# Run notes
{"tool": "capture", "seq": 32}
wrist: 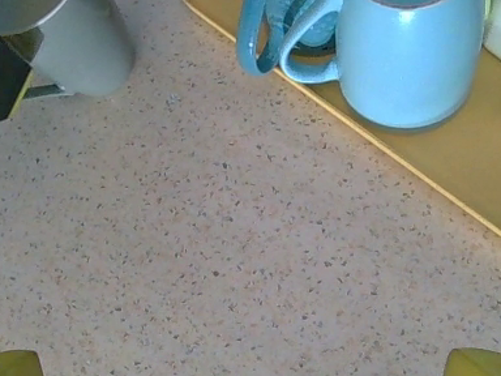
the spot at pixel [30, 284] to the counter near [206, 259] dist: 13.3 cm
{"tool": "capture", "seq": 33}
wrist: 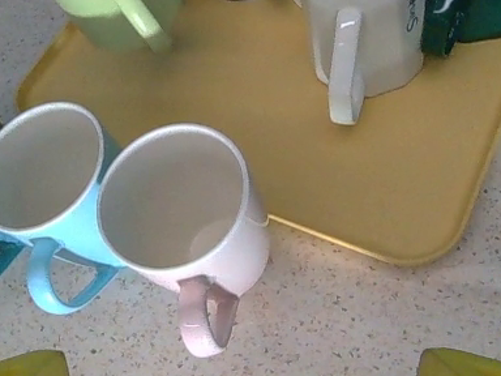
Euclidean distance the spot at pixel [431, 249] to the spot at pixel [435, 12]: 14.6 cm
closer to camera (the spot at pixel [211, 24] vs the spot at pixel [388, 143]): The spot at pixel [388, 143]
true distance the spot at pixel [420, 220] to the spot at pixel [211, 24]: 24.2 cm
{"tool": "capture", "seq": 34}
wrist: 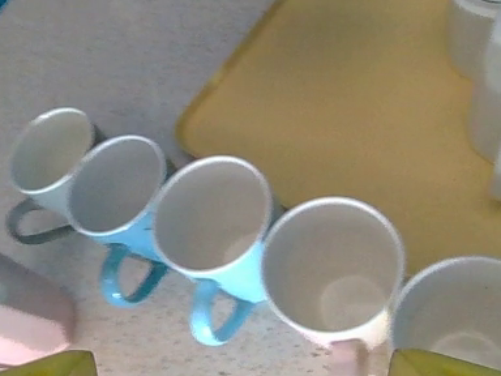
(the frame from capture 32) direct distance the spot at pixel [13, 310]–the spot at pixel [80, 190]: 9.7 cm
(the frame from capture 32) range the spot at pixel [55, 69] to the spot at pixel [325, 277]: 22.6 cm
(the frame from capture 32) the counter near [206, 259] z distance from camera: 33.3 cm
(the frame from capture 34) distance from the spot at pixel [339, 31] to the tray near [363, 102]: 9.1 cm
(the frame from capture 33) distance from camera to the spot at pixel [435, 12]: 31.9 cm
